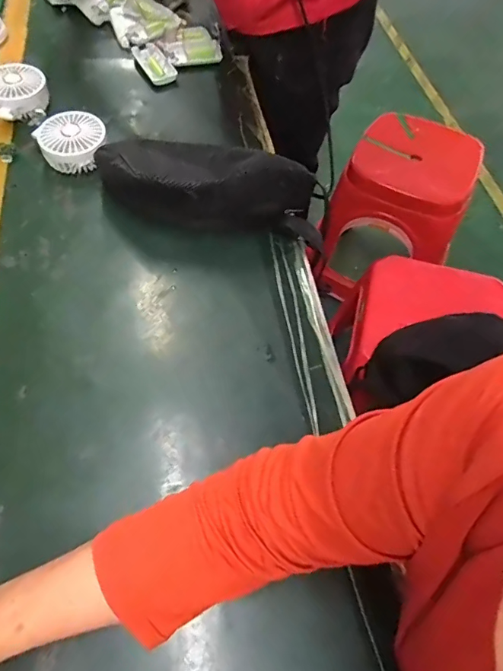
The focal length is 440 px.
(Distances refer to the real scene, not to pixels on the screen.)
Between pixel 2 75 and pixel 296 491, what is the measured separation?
0.674 m

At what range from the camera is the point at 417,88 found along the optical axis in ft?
6.161

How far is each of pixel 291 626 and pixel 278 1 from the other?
0.780 meters

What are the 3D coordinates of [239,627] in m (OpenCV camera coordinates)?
(-0.011, 0.244, 0.386)

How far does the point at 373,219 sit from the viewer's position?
1011 mm

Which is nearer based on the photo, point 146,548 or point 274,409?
point 146,548

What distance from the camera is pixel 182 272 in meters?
0.537

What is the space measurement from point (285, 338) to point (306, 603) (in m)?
0.247

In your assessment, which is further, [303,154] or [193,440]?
[303,154]

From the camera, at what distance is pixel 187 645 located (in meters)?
0.377

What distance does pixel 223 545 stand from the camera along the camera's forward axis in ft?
1.120

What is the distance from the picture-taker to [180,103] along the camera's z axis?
0.667 meters

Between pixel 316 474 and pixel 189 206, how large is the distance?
36.1 cm

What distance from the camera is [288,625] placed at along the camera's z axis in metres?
0.386

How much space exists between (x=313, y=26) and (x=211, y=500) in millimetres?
672

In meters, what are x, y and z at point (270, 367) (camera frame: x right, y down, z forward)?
(0.020, 0.034, 0.484)

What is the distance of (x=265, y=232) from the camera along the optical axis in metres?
0.565

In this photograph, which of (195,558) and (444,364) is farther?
(444,364)

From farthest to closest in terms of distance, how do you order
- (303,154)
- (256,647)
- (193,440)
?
(303,154) > (193,440) > (256,647)

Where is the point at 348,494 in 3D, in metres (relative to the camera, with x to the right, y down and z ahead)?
(0.060, 0.098, 0.284)

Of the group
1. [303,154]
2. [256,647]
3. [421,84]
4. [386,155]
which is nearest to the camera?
[256,647]

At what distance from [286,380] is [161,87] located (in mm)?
523

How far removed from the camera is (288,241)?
1.849 ft
